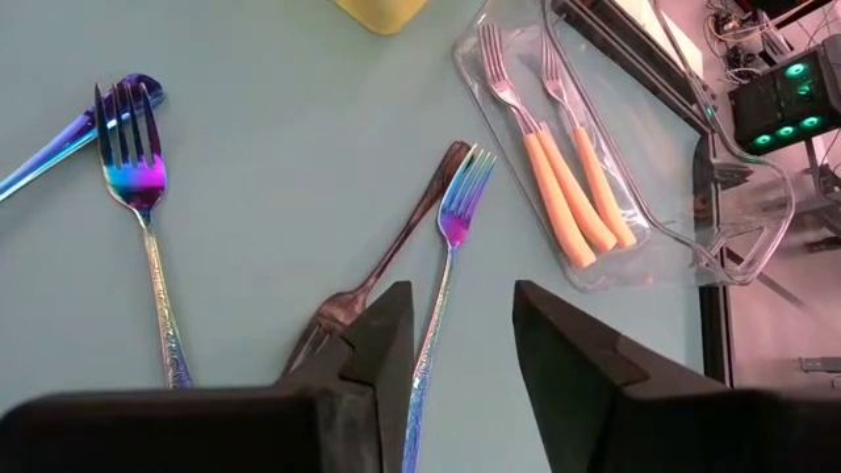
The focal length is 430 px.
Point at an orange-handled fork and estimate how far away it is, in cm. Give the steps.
Location: (549, 61)
Edge pixels: (541, 47), (626, 247)
Span in pixels = sqrt((626 - 541)^2 + (247 - 47)^2) = 217 px
Physical span ≈ 19.3 cm
Depth = focal length * physical span / span in pixels = 430 * 19.3 / 217 = 38.2 cm
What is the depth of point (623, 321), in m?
0.345
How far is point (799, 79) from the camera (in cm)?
262.1
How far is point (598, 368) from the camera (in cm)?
6.4
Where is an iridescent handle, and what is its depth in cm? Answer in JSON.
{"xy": [176, 369], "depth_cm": 18.1}
